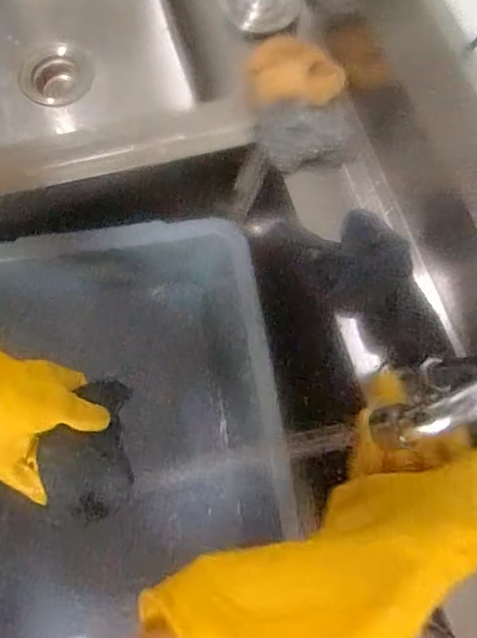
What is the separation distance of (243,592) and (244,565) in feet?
0.038

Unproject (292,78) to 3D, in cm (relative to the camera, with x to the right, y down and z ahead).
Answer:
(5.1, -23.4, 47.2)

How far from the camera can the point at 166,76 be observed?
755 millimetres

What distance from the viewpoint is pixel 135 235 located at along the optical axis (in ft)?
1.846

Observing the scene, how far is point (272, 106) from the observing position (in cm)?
46.3

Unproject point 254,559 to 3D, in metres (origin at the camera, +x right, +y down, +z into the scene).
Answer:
(0.004, 0.107, 0.316)

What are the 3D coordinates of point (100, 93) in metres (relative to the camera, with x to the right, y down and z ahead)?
(-0.217, -0.356, 0.753)

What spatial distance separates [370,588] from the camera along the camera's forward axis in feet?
1.002

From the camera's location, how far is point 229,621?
294 millimetres

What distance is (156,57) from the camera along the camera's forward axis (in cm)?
74.6

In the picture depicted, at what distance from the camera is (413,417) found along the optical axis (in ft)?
0.973

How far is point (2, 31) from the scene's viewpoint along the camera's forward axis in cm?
68.4

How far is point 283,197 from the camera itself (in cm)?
50.9
